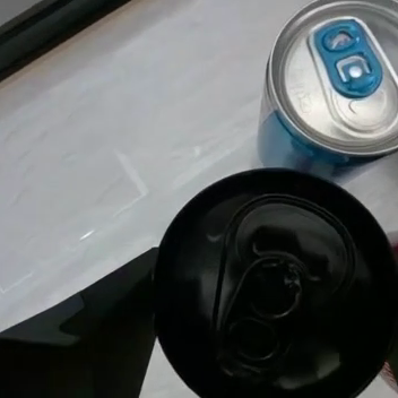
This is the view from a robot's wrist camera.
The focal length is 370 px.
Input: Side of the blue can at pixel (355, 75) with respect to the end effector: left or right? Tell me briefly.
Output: Right, I think.
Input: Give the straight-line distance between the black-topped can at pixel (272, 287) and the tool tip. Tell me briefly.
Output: I estimate 0.026 metres.
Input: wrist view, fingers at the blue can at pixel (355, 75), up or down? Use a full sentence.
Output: It has to go up to point at the blue can at pixel (355, 75).
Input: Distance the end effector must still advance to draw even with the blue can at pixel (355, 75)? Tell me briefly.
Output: Estimated 0.016 metres.
